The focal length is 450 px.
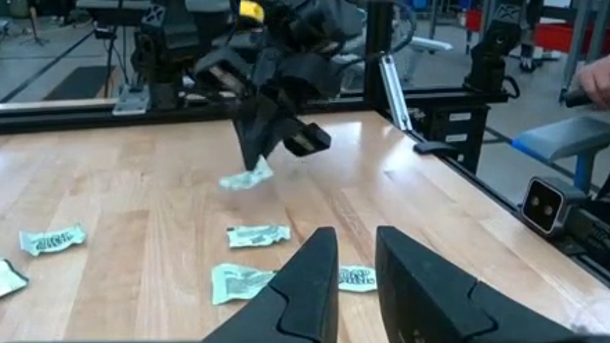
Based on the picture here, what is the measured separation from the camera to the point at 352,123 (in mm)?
745

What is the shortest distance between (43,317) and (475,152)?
77.6cm

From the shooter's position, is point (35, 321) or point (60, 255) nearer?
point (35, 321)

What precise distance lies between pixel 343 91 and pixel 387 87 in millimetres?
119

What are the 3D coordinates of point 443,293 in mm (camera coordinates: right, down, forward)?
(22, 19, 71)

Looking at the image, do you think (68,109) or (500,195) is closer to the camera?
(500,195)

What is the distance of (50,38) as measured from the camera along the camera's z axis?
5.073 metres

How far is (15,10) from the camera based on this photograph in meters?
4.446

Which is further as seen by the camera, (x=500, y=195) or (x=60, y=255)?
(x=500, y=195)

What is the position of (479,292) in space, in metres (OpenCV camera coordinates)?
(0.028, 0.019, 0.071)

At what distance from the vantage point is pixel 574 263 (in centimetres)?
39.7

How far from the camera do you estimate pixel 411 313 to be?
79mm

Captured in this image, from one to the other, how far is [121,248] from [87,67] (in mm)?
4365

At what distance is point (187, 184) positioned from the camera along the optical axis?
53.6 cm

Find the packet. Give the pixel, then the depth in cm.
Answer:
(249, 174), 52.5 cm

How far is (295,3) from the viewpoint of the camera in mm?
502

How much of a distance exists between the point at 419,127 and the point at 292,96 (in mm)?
413

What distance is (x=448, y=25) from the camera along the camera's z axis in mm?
4143
